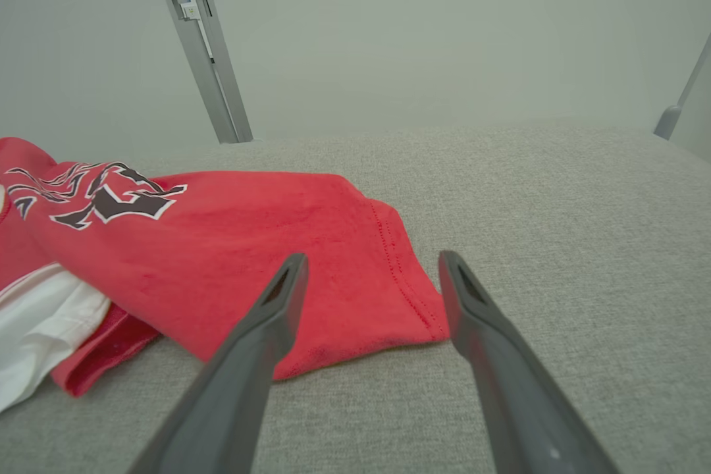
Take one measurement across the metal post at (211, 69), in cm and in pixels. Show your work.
Physical size ~ 7.5 cm
Opposite edges: (194, 75), (231, 64)
Apparent size = sqrt((231 - 194)**2 + (75 - 64)**2) = 39 px
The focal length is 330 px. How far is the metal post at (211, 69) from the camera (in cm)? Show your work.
Depth = focal length * physical size / apparent size = 330 * 7.5 / 39 = 63.5 cm
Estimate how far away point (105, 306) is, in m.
0.159
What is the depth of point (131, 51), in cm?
57.4
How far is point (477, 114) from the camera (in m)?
0.688
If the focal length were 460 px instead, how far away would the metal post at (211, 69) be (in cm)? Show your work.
Depth = focal length * physical size / apparent size = 460 * 7.5 / 39 = 88.5 cm
